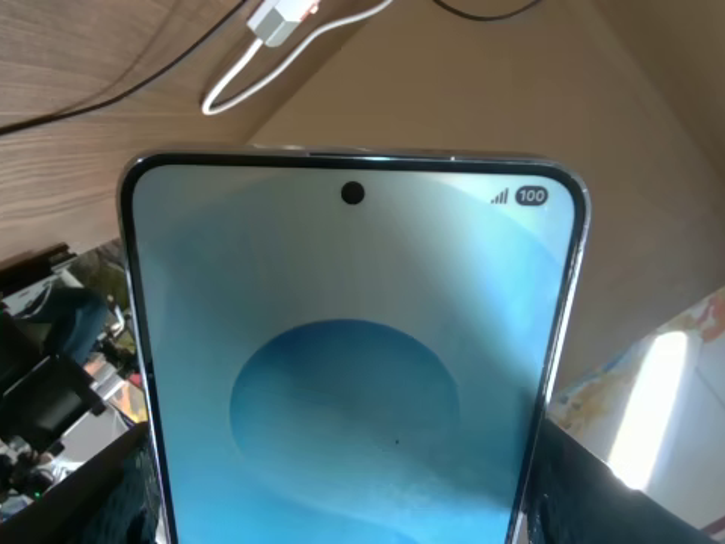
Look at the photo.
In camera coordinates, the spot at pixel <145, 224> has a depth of 7.9 centimeters.
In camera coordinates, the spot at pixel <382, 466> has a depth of 9.6 centimeters.
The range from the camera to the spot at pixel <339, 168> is 7.7 centimeters.
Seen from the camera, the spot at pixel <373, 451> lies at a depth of 9.4 centimeters.
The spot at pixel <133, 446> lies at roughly 8.4 centimeters from the camera.
